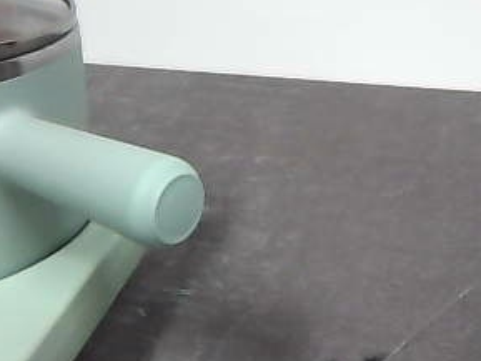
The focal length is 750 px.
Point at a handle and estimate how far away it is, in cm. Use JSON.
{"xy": [138, 192], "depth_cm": 24.1}
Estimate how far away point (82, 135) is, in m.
0.27
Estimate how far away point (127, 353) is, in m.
0.35
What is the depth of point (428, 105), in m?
0.69
